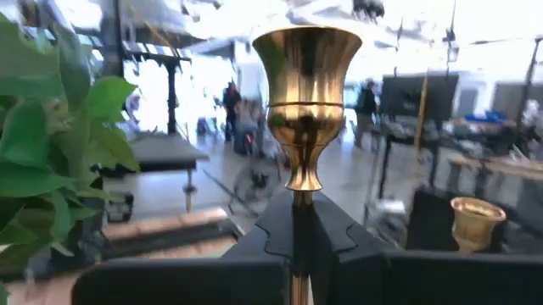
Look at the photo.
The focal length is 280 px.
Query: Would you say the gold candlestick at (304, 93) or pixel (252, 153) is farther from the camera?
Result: pixel (252, 153)
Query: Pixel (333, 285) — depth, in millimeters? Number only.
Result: 64
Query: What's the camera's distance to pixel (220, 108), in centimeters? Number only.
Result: 532.0
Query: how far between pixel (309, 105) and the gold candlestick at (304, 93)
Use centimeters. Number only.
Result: 0.4
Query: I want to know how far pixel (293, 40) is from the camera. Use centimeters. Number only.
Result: 8.3
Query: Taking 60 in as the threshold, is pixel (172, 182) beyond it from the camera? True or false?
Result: True.
